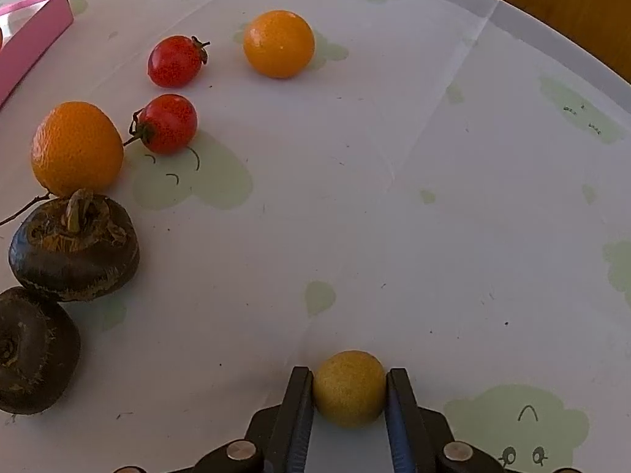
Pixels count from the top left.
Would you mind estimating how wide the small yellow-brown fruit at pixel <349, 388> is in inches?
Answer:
0.9 inches
